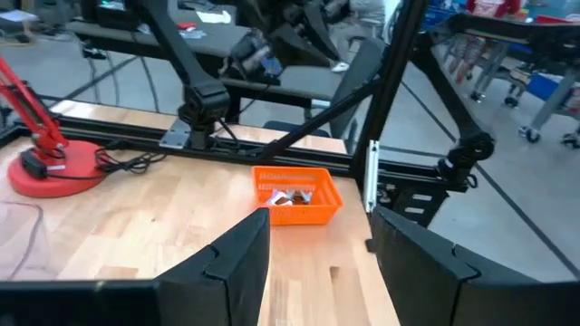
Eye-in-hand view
Prompt: the depth at point (549, 267)?
Response: 177.7 centimetres

Prompt: What depth would a depth sensor at the camera report for point (297, 71)?
Response: 104.6 centimetres

Prompt: Say which is more distant from the camera: point (178, 13) or point (246, 42).
Response: Point (178, 13)

Prompt: how much further is point (527, 161) than point (352, 187) from the cam
Response: 233.6 centimetres

Prompt: Is point (468, 236) less than 90 centimetres away from where the picture was taken?
Response: No

Prompt: Not the pixel distance, the real one: how far is point (527, 161) from point (297, 71)?
Response: 311.3 centimetres

Prompt: What's the distance between point (352, 187) and point (246, 42)?
Response: 40.2 centimetres

